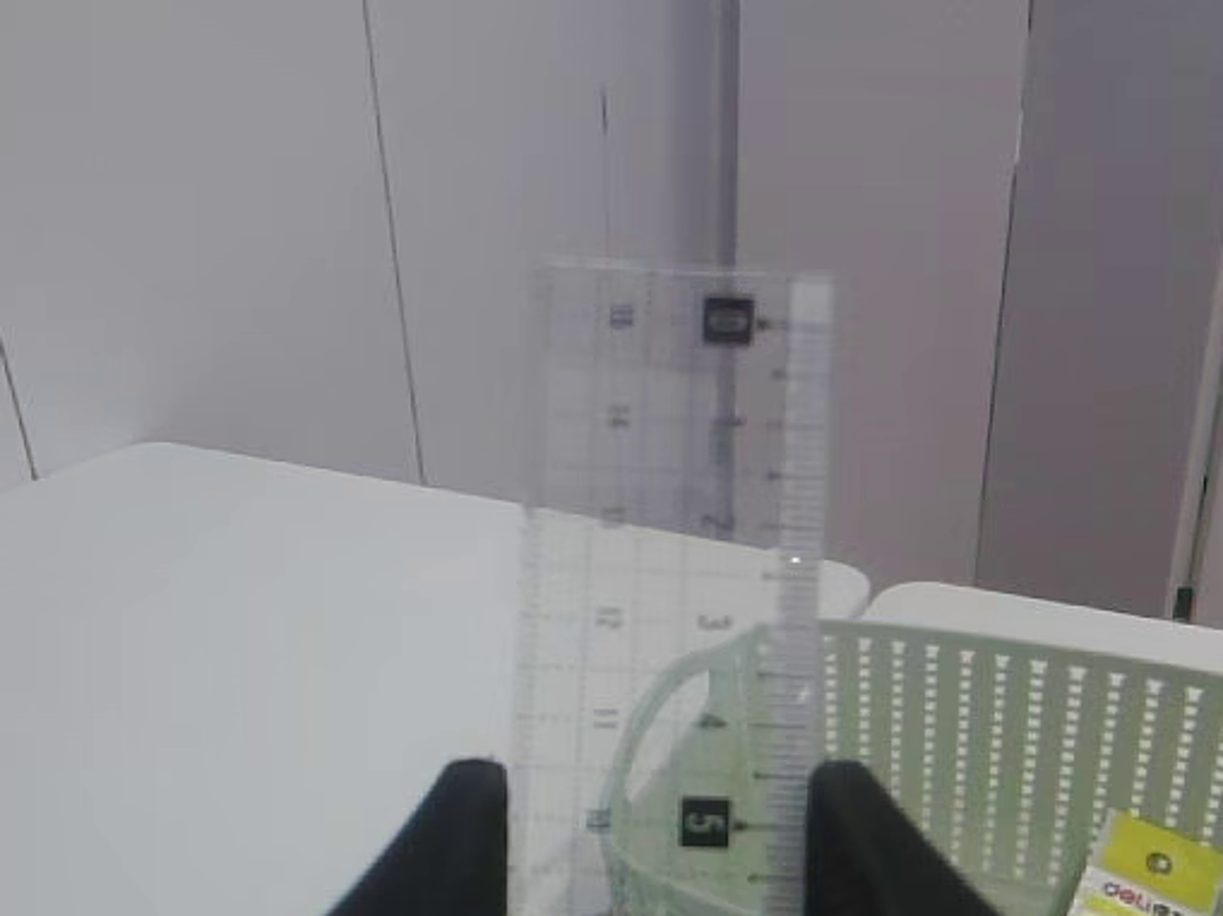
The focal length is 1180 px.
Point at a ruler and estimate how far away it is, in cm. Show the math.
Location: (666, 667)
Edges: (518, 708), (816, 713)
Span in the image = sqrt((816 - 518)**2 + (713 - 708)**2) = 298 px
Physical span ~ 2.9 cm
Depth = focal length * physical span / span in the image = 1180 * 2.9 / 298 = 11.5 cm
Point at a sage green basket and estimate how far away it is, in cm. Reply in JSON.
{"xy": [1007, 744], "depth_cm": 39.6}
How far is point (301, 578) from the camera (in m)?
0.68
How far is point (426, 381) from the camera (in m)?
1.20
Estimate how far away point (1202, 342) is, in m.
1.53
